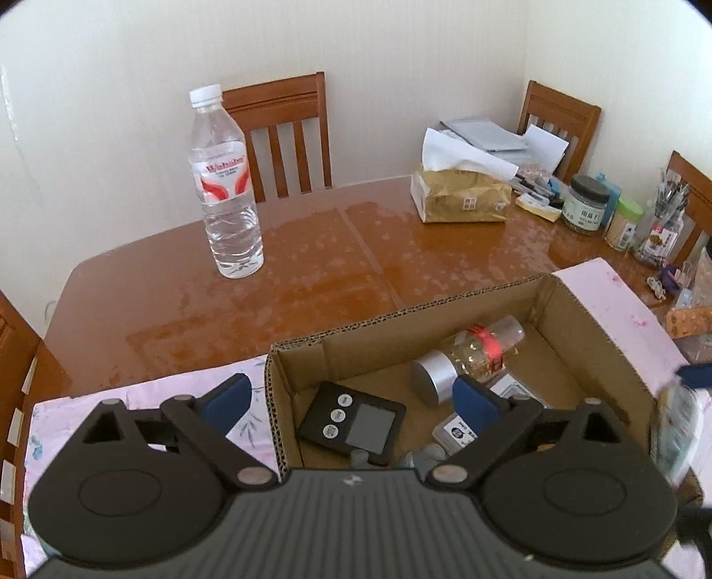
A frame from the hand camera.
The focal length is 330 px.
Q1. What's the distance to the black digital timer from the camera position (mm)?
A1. ~225 mm.

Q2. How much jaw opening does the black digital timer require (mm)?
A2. ~66 mm.

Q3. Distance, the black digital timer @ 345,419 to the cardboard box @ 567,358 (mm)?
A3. ~202 mm.

